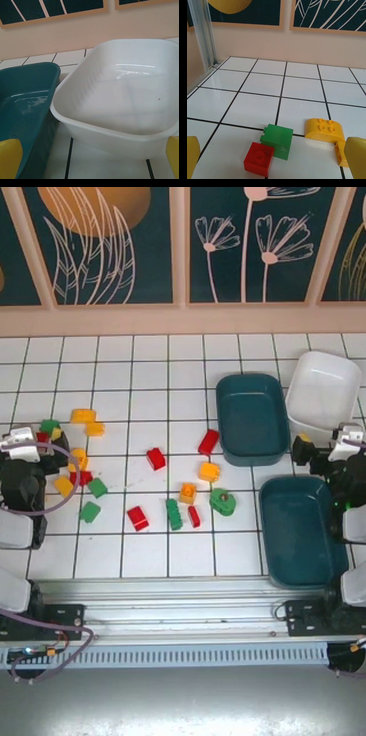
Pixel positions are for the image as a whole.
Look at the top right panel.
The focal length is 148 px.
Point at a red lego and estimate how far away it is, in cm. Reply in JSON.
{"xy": [259, 158], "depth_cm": 18.8}
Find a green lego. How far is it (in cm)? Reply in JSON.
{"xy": [278, 141], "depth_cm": 20.0}
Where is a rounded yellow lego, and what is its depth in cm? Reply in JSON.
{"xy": [324, 130], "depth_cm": 23.2}
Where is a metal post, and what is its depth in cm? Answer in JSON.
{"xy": [204, 33], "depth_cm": 45.7}
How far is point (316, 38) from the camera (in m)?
0.440
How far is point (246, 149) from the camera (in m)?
0.221
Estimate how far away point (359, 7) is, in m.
0.380
